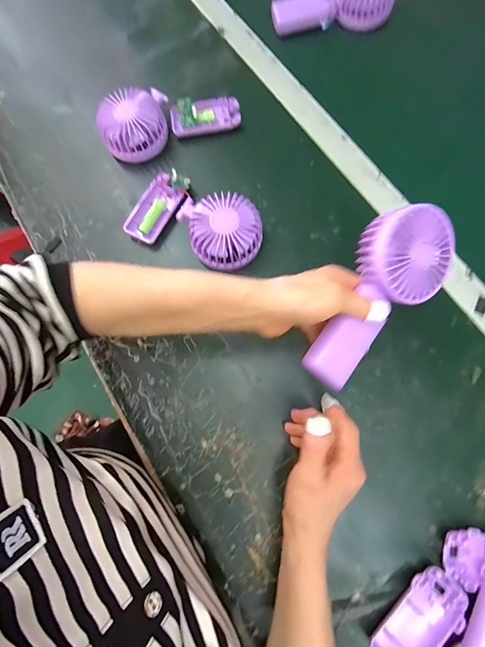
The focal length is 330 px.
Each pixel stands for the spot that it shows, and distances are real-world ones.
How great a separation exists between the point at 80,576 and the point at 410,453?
0.310 meters

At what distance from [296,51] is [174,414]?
603 millimetres

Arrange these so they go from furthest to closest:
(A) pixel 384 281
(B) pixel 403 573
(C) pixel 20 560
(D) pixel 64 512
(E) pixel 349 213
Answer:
1. (E) pixel 349 213
2. (B) pixel 403 573
3. (A) pixel 384 281
4. (D) pixel 64 512
5. (C) pixel 20 560

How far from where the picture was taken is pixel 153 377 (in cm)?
38.2

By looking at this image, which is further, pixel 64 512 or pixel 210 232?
pixel 210 232

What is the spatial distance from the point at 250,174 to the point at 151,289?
247 millimetres

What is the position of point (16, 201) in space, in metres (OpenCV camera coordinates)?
(-0.311, -0.167, 0.452)

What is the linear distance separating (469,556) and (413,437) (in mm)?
117

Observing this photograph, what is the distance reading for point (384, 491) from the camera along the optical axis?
13.30 inches

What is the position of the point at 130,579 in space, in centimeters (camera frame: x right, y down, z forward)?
(-7.2, 16.4, 21.1)

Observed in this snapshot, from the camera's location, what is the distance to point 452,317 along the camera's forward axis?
0.385 metres

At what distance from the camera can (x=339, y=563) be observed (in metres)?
0.325

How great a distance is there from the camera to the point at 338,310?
0.262 metres

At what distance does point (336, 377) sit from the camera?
284 mm

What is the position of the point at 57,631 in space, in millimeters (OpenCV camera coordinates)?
(-97, 161, 171)

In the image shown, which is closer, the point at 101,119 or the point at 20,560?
the point at 20,560

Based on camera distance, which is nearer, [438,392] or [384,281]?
[384,281]

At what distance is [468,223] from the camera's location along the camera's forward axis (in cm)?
57.6

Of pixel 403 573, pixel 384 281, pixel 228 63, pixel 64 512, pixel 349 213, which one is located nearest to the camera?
pixel 64 512

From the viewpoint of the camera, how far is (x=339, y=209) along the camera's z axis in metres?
0.417

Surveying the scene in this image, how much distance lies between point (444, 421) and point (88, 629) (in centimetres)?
35.1

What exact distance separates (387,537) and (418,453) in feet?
0.291

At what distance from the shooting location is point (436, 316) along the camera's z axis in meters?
0.386
